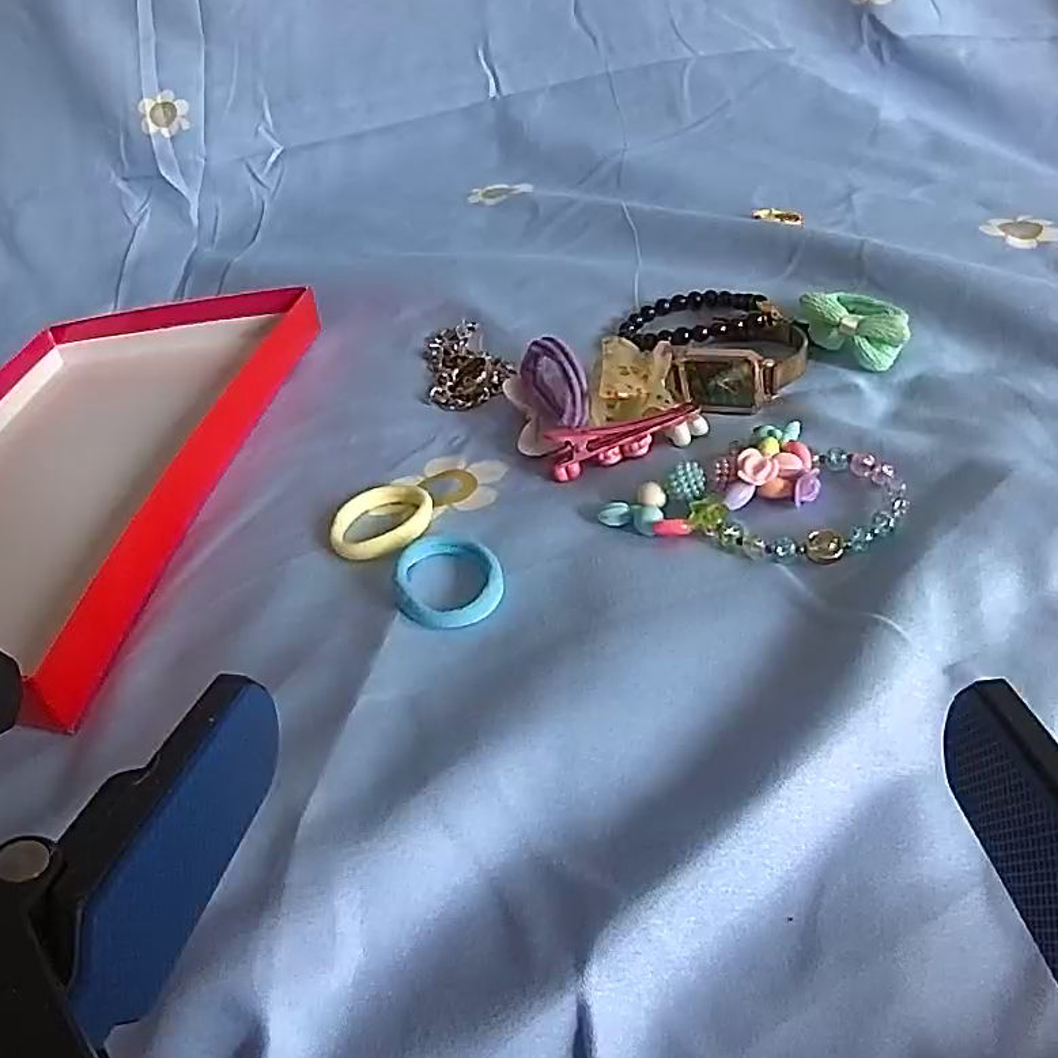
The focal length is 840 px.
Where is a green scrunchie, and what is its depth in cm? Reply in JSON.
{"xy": [841, 318], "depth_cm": 31.7}
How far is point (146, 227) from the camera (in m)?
0.620
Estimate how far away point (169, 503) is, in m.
0.302
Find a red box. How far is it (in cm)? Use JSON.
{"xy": [31, 528], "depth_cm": 33.3}
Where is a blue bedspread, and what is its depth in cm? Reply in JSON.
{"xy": [613, 944], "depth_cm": 14.8}
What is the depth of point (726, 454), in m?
0.295
